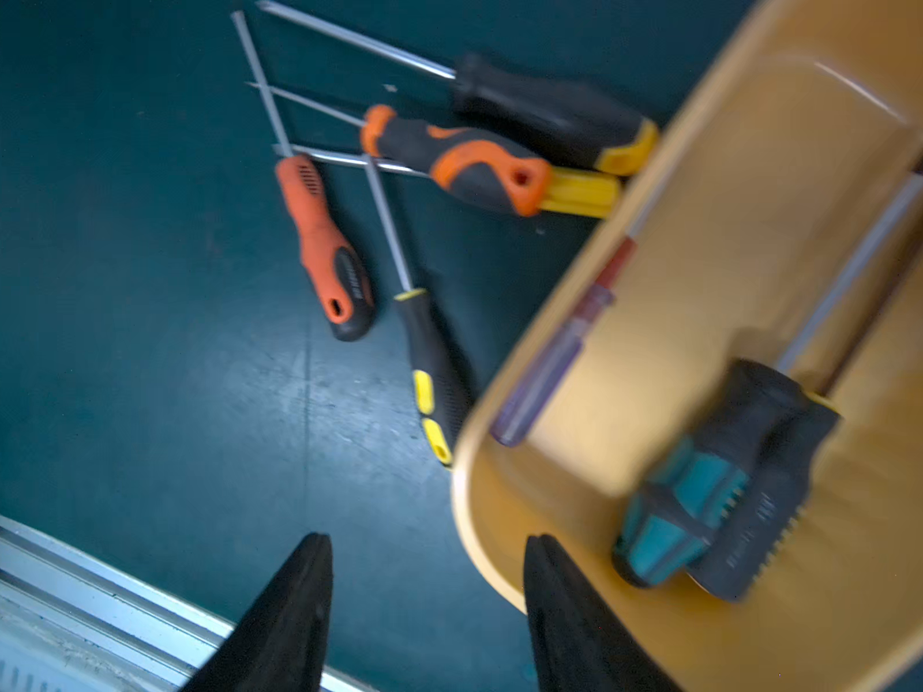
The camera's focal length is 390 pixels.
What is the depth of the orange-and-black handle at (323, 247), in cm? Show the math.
Actual size ≈ 2.3 cm
Edges: (300, 257), (344, 238)
Apparent size = √((344 - 300)² + (257 - 238)²) = 48 px
Distance = focal length × actual size / apparent size = 390 × 2.3 / 48 = 18.7 cm
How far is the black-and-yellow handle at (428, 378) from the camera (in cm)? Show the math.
Actual size ≈ 2.1 cm
Edges: (414, 382), (455, 371)
Apparent size = √((455 - 414)² + (382 - 371)²) = 42 px
Distance = focal length × actual size / apparent size = 390 × 2.1 / 42 = 19.5 cm
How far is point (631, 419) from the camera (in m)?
0.19
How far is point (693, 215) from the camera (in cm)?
17.9
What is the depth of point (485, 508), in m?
0.16
